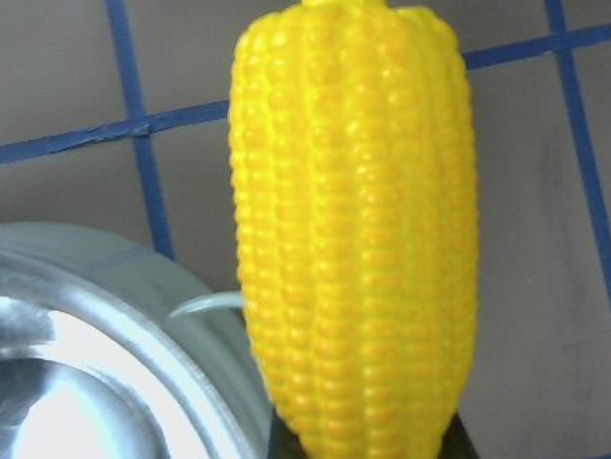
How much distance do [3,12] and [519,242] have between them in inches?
12.26

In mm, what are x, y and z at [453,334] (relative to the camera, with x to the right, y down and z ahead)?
(29, 20, 128)

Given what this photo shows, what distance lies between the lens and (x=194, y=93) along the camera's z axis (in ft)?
1.18

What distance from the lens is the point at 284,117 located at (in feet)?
0.39

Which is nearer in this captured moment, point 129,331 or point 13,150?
point 129,331

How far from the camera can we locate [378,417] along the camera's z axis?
0.12 meters

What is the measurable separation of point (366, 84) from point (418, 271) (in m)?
0.04

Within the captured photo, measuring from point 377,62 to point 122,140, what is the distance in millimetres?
267

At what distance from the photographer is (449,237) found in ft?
0.41

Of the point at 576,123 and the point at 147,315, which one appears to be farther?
the point at 576,123

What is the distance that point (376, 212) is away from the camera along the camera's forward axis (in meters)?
0.12

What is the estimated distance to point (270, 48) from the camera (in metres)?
0.12

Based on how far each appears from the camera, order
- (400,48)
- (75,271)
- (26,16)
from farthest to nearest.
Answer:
(26,16)
(75,271)
(400,48)

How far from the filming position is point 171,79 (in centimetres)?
35.8

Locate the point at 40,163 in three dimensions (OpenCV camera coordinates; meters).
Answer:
(-0.144, -0.036, 0.357)

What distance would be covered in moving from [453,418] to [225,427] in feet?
0.37

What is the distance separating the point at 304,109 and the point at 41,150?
28.0 cm

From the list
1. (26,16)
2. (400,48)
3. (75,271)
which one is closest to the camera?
(400,48)

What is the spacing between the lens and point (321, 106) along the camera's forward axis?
0.383 feet

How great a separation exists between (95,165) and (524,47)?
24.8 cm

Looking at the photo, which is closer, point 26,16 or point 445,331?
point 445,331

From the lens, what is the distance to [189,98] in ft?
1.18

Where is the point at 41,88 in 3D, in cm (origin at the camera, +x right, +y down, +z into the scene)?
(-14.4, -7.7, 35.5)
